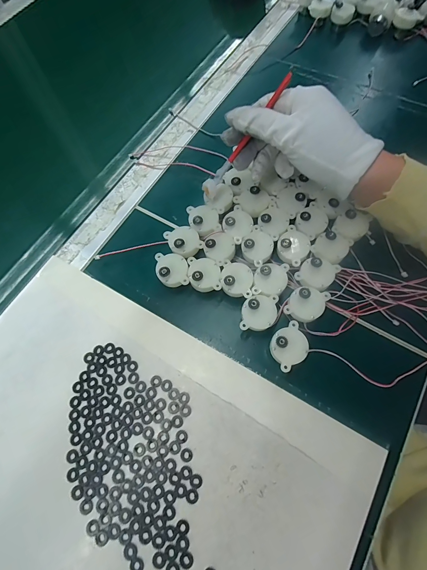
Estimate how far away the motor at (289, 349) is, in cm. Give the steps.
Edge pixels: (273, 359), (305, 335)
True span across the view ≈ 3.6 cm
Span in the image = √((305 − 273)² + (359 − 335)²) = 40 px
Focal length ≈ 290 px
Distance = focal length × true span / span in the image = 290 × 3.6 / 40 = 26.1 cm
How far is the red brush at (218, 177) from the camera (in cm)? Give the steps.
Edge pixels: (289, 71), (205, 195)
True span across the view ≈ 13.9 cm
Span in the image = √((289 − 205)² + (195 − 71)²) = 150 px
Distance = focal length × true span / span in the image = 290 × 13.9 / 150 = 26.9 cm
